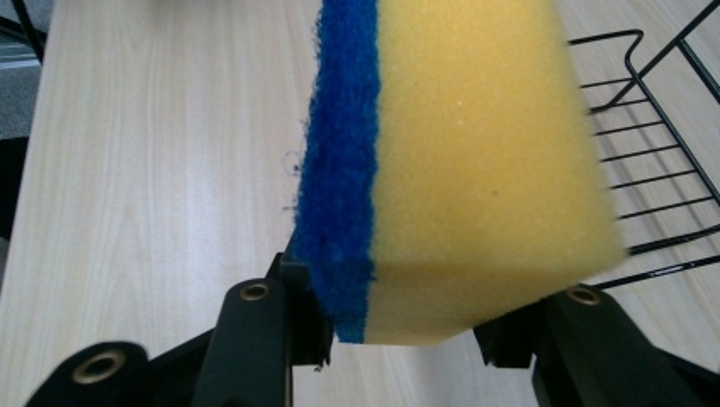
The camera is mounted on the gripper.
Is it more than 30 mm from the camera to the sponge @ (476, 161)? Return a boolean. true
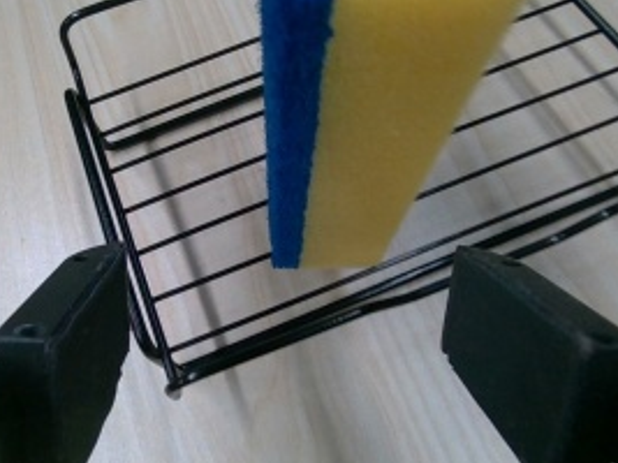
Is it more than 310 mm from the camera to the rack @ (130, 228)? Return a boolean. false
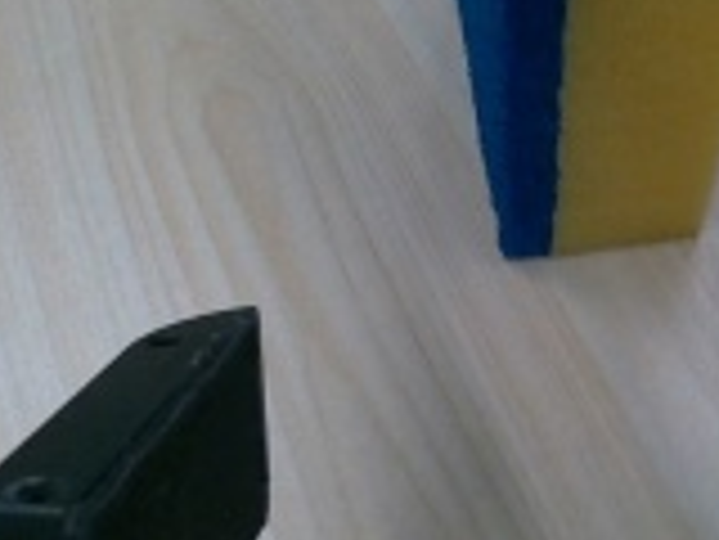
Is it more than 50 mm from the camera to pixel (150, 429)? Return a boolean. true
